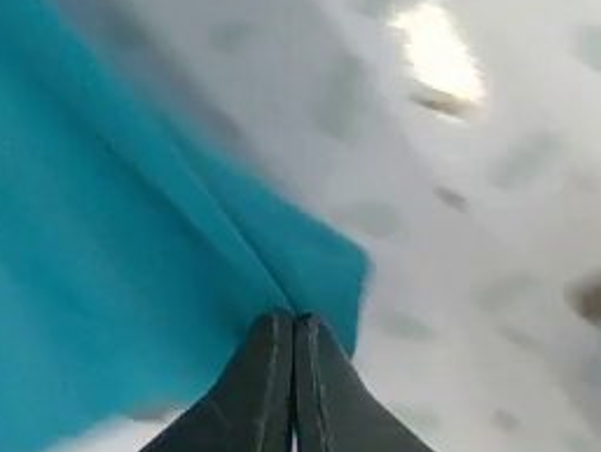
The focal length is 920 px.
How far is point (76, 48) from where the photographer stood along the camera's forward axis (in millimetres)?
186

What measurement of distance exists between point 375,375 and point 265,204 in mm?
55

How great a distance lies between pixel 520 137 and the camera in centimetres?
20.4

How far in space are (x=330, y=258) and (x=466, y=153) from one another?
39mm

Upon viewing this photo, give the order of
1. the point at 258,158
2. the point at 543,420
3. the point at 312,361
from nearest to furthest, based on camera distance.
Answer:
1. the point at 312,361
2. the point at 258,158
3. the point at 543,420

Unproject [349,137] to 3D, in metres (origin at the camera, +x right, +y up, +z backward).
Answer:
(0.011, 0.019, -0.202)

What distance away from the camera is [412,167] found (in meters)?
0.206

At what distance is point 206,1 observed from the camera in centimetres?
18.9

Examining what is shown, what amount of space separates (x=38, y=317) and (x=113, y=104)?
55 millimetres

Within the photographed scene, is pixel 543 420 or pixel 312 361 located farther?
pixel 543 420

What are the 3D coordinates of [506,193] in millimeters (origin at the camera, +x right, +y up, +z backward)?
(47, 7, -210)

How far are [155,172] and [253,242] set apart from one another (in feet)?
0.090

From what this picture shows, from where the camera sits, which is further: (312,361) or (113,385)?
(113,385)

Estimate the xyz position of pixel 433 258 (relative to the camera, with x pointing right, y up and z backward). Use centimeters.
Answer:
(3.1, -0.8, -21.6)

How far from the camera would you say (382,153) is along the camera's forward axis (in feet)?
0.670

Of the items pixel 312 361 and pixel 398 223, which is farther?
pixel 398 223

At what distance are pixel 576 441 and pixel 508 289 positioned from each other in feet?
0.168

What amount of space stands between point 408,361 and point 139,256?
71 mm

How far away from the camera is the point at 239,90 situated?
0.645 ft

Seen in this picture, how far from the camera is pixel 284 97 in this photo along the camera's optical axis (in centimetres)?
19.8

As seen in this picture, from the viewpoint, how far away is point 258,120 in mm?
200

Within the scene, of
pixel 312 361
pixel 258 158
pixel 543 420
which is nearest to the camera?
pixel 312 361

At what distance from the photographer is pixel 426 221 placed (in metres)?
0.212
